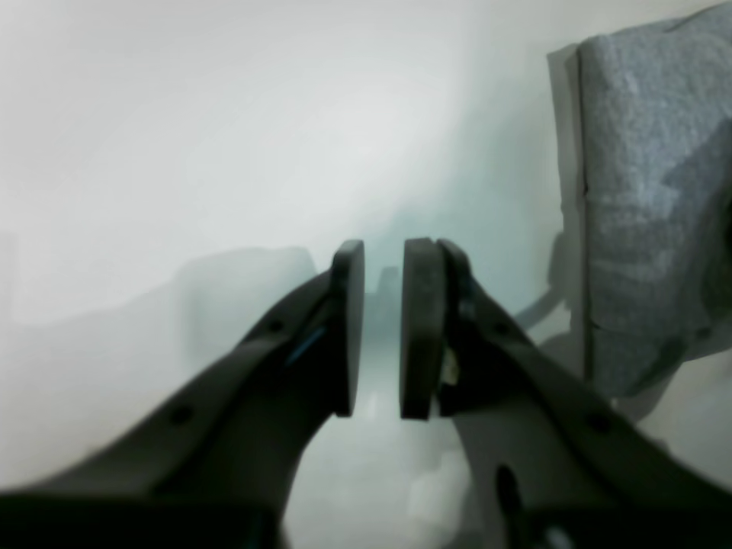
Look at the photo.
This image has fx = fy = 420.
1. From this vantage point, how far off is the point at x=139, y=241? Tell me briefly.
Approximately 141 millimeters.
2. Of the two, the point at x=74, y=258 and the point at x=716, y=28, which one is farther back? Tell me briefly.
Probably the point at x=716, y=28.
3. Compute the depth difference, the point at x=70, y=435 minus the point at x=543, y=425. Tell me briefly.
Just about 83 millimeters.
4. Using depth, how far is the point at x=74, y=258 from the point at x=94, y=317? Tell me briefly.
Roughly 19 millimeters.
5. distance from the point at x=57, y=319 to the point at x=543, y=425? Tell me briefly.
About 145 millimeters.
